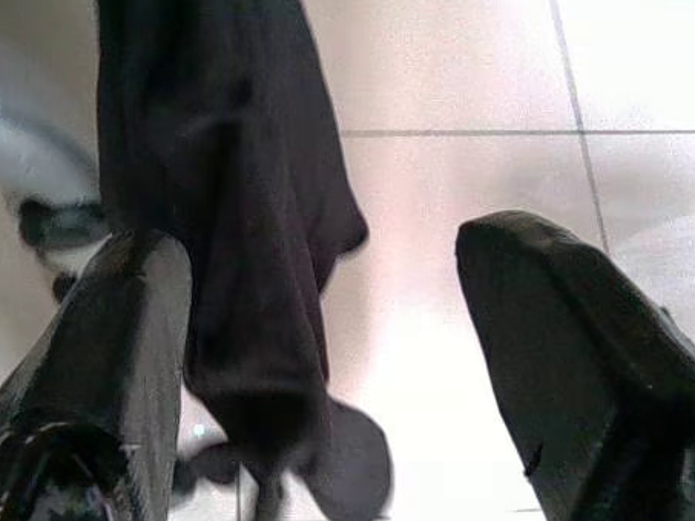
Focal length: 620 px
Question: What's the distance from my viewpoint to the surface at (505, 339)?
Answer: Measured from the camera, the surface at (505, 339) is 8.7 centimeters away.

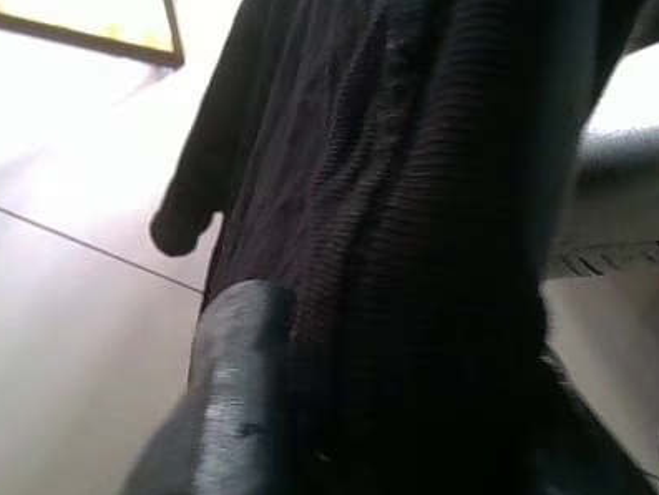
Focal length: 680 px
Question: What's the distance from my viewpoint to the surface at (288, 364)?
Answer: Measured from the camera, the surface at (288, 364) is 6.9 centimeters away.

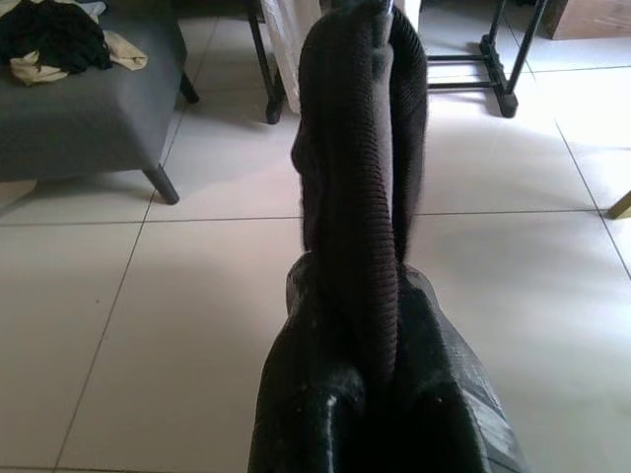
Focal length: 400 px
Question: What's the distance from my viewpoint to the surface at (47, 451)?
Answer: Measured from the camera, the surface at (47, 451) is 77.4 centimeters away.

